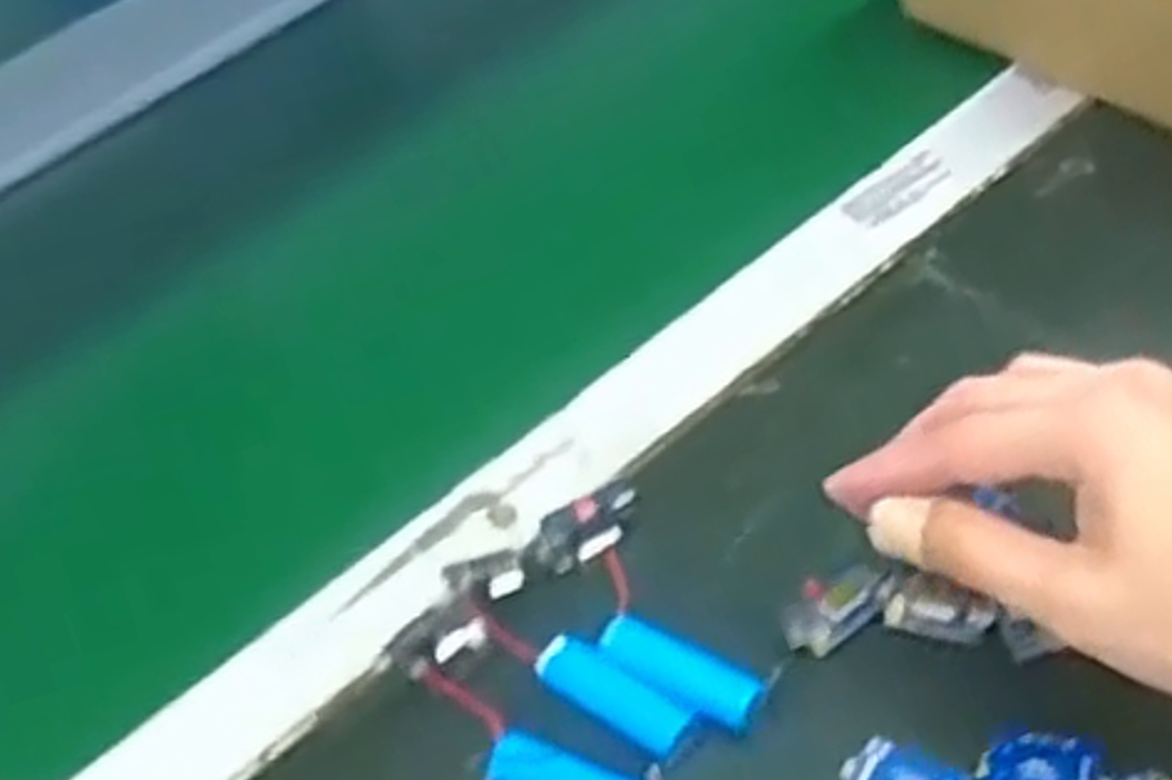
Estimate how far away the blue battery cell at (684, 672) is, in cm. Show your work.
Edges: (602, 631), (759, 709)
Actual span ≈ 4.9 cm
Apparent span = √((759 - 602)² + (709 - 631)²) = 175 px
Focal length ≈ 1590 px
Depth = focal length × actual span / apparent span = 1590 × 4.9 / 175 = 44.5 cm
